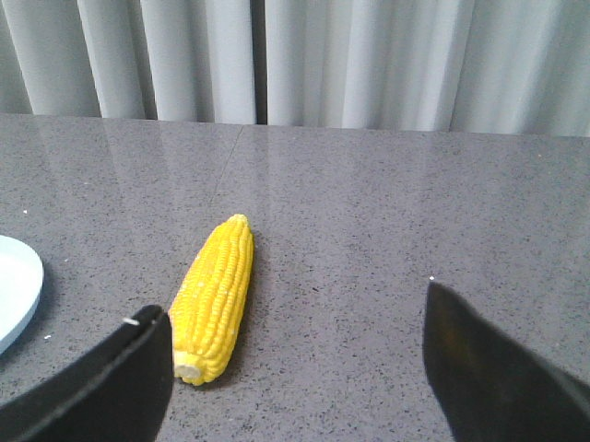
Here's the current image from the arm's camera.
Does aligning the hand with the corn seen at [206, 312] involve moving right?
no
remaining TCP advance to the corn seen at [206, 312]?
16.8 cm
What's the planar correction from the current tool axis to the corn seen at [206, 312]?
left 6.3 cm, down 10.4 cm
